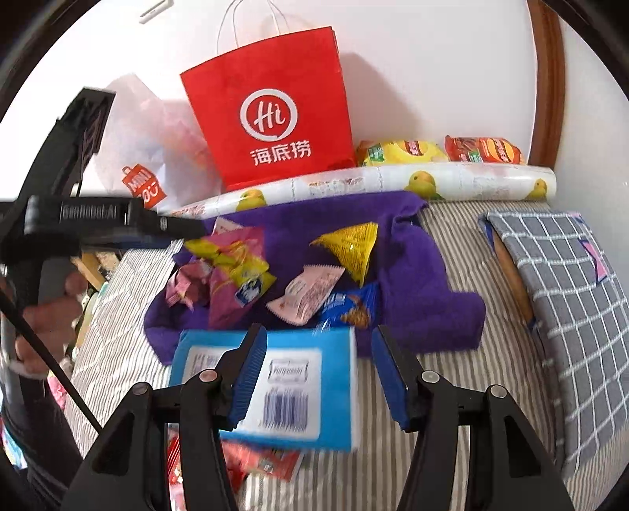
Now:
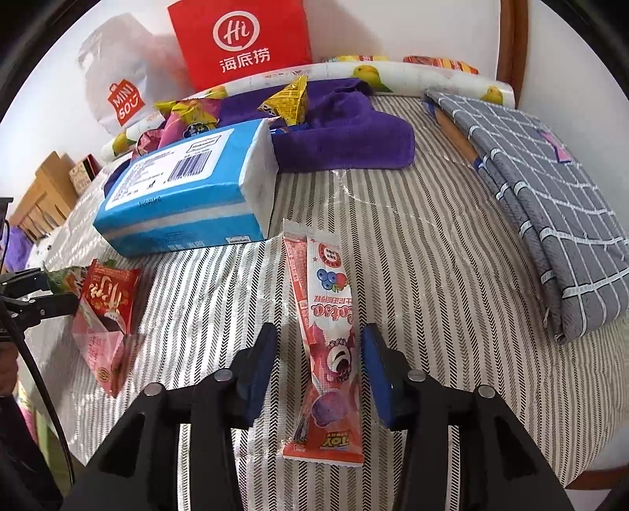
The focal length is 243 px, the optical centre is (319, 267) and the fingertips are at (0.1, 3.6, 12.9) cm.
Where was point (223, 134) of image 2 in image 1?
[310, 359]
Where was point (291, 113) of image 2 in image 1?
[356, 267]
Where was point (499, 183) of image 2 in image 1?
[547, 353]
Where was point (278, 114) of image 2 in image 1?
[341, 264]
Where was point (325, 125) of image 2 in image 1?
[391, 280]
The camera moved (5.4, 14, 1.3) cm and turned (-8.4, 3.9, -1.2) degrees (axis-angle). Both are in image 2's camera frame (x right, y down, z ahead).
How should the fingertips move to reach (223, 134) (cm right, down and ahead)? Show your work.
Match in image 1: (310, 359)
Lens distortion: too large to triangulate
Estimated depth ≈ 15.3 cm
Right of the camera ≈ -7.3 cm
Down from the camera ≈ -10.1 cm
Offset = (right, down, depth) - fingertips = (-7.3, -10.1, 15.3) - (0.1, 3.6, 12.9) = (-7.4, -13.7, 2.4) cm
Between the fingers? no
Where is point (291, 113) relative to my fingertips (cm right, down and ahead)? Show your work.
Match in image 1: (356, 267)
Lens distortion: too large to triangulate
Estimated depth ≈ 23.6 cm
Right of the camera ≈ -3.3 cm
Down from the camera ≈ -17.7 cm
Offset = (right, down, depth) - fingertips = (-3.3, -17.7, 23.6) - (0.1, 3.6, 12.9) = (-3.4, -21.3, 10.7) cm
Between the fingers? no
